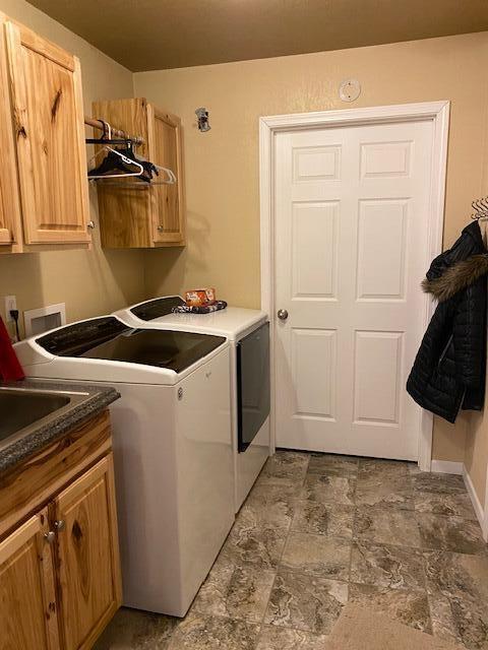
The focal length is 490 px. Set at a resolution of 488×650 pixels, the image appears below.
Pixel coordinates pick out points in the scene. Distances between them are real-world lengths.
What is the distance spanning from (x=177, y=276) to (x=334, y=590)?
1976 millimetres

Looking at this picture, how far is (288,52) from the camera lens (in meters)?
2.69

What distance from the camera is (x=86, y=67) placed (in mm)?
2473

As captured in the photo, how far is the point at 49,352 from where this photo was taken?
1830 mm

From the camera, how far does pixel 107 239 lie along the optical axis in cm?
262

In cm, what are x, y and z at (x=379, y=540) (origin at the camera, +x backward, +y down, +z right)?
(-229, 101, 64)

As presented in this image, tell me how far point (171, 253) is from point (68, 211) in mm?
1395

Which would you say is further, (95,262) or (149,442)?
(95,262)

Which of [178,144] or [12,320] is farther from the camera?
[178,144]

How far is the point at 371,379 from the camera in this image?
3.03 meters

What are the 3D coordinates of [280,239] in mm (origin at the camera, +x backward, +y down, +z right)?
(-3016, -529, 222)

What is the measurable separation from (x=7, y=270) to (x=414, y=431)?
7.92ft

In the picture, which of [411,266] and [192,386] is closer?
[192,386]

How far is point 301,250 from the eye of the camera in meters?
2.99

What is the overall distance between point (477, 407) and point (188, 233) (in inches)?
76.1

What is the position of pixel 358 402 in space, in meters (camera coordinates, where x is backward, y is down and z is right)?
(-3.08, 0.49, 0.72)

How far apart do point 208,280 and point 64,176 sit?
4.82 ft

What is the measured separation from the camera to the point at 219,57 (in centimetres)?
274

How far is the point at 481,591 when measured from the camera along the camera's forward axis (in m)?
1.95

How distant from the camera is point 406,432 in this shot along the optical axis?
119 inches

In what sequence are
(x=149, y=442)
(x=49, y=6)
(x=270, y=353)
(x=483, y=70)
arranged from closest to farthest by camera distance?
(x=149, y=442), (x=49, y=6), (x=483, y=70), (x=270, y=353)

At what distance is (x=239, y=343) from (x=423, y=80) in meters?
1.72

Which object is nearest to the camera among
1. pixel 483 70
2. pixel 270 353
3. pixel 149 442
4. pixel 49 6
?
pixel 149 442
